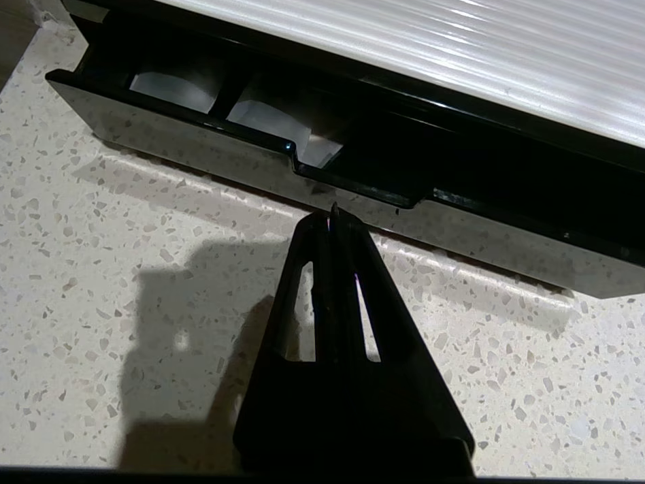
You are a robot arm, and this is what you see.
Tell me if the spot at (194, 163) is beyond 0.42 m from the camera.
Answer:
No.
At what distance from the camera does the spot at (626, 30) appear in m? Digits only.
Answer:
0.155
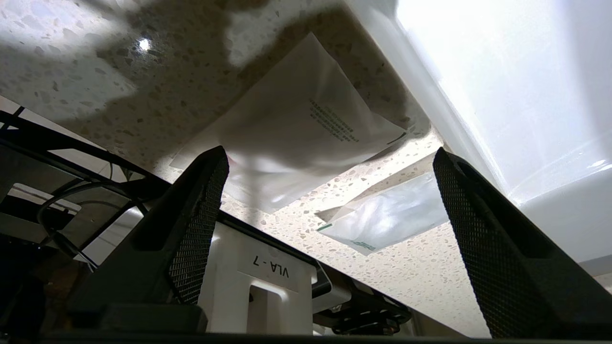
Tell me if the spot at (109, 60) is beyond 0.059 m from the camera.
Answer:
Yes.
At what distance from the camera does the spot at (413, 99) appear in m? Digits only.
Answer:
0.138
